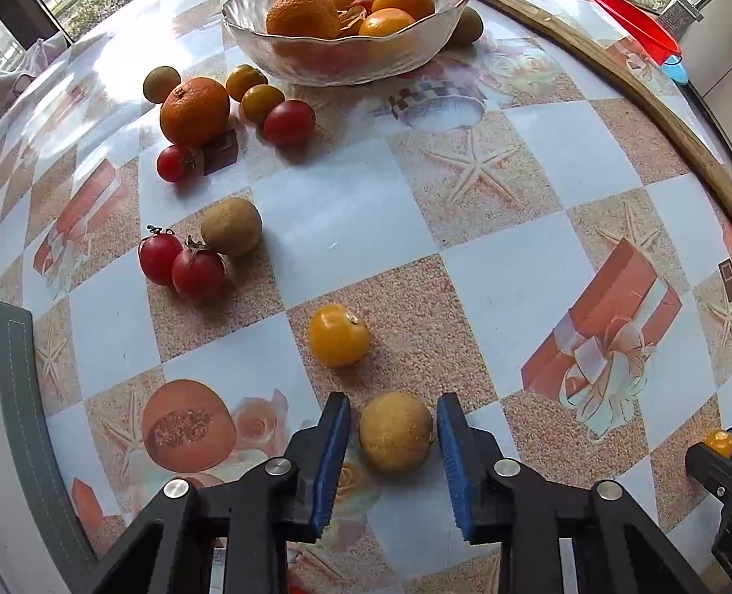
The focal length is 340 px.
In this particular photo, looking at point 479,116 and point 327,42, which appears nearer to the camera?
point 327,42

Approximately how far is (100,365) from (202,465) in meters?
0.078

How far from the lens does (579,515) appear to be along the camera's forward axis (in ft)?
0.182

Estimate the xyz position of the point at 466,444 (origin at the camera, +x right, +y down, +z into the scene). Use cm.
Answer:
(2.7, 4.1, 8.6)

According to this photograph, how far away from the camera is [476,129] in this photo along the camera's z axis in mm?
149

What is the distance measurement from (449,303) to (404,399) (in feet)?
0.143

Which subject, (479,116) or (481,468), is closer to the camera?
(481,468)

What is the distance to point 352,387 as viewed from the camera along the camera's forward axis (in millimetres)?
128

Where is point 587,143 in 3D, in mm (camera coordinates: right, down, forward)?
(118, -86, 144)

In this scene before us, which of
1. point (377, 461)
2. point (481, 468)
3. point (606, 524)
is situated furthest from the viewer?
point (377, 461)

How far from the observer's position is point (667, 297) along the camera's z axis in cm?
12.4

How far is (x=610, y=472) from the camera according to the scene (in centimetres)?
11.1

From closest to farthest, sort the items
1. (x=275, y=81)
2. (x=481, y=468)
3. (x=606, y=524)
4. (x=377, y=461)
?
(x=606, y=524)
(x=481, y=468)
(x=377, y=461)
(x=275, y=81)

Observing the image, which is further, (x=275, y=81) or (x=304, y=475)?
(x=275, y=81)

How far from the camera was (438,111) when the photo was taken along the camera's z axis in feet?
0.499

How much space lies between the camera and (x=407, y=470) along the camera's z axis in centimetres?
10.5

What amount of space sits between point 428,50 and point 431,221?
0.087m

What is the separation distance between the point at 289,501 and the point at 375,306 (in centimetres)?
8.1

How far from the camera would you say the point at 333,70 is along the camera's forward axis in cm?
13.0

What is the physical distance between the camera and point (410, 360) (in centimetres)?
12.8

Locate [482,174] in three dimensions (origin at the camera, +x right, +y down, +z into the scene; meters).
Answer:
(0.052, -0.056, 0.142)

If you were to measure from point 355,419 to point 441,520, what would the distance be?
0.055m

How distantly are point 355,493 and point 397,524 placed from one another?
0.022m
